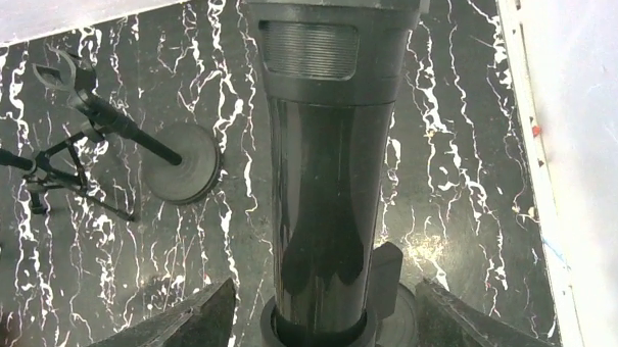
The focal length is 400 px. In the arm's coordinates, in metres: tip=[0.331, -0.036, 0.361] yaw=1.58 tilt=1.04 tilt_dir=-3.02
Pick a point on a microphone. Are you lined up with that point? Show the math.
Microphone: pixel (327, 159)
Going straight down, the gripper lands at: (323, 287)
Error right in the picture ≈ 0.010 m
Error up in the picture ≈ 0.033 m
Picture right, in the arm's axes = (cos(yaw), sin(yaw)) = (cos(1.58), sin(1.58)) = (-0.009, 1.000)
Picture up, in the arm's axes = (-sin(yaw), cos(yaw)) = (-1.000, -0.009)
Move = error right × picture right + error up × picture up = 0.010 × (-0.009, 1.000) + 0.033 × (-1.000, -0.009) = (-0.033, 0.010) m
Target = tip + move = (0.331, -0.036) + (-0.033, 0.010) = (0.298, -0.026) m
Distance to move = √((-0.033)² + 0.010²) = 0.034 m
Lined up (within 0.02 m)? 0.034 ≥ 0.02, so no
